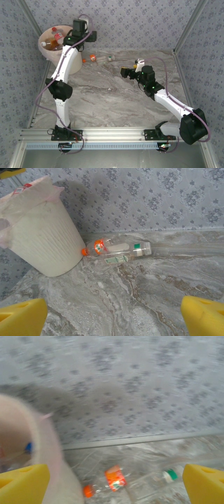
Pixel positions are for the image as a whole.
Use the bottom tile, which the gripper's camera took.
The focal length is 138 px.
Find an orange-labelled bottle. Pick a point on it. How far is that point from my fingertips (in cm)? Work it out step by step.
Where the fingertips would meet: at (115, 471), depth ~ 9.3 cm
Orange-labelled bottle: at (114, 477), depth ~ 35.5 cm
Ahead = object depth - fingertip depth = 35.5 - 9.3 = 26.2 cm
Right of the fingertips ~ 0.2 cm
Down from the fingertips ~ 11.5 cm
Distance = sqrt(ahead**2 + right**2 + down**2) = sqrt(26.2**2 + 0.2**2 + 11.5**2) = 28.6 cm
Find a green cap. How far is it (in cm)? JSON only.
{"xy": [170, 475], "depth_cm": 35.9}
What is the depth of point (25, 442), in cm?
29.2
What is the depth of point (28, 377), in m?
0.260
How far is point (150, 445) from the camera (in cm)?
46.1
